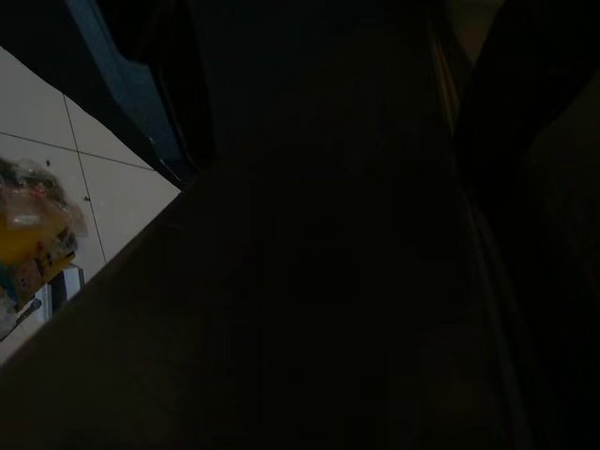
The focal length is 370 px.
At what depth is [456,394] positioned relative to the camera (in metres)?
0.088

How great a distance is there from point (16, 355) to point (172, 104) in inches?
2.57

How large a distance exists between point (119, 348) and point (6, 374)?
0.072 feet

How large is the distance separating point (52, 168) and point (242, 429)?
1.050m

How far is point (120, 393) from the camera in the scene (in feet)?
0.261

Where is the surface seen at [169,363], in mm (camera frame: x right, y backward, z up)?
(-31, -86, -31)

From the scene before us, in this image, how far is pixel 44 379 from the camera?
0.079 metres

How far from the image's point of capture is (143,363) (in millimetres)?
85

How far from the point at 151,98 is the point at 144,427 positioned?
66 mm

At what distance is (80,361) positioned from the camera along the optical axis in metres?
0.082

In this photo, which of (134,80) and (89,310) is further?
(89,310)

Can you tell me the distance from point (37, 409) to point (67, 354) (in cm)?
1.2

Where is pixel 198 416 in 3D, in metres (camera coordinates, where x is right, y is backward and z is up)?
(-0.022, -0.080, -0.040)

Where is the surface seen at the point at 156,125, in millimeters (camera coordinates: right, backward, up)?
(-29, -74, 21)

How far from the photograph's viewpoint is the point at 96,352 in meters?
0.084

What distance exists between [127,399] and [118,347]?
13 mm

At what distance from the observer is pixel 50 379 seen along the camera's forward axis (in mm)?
79

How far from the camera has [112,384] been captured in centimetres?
8.0

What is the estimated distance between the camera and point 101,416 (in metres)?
0.076
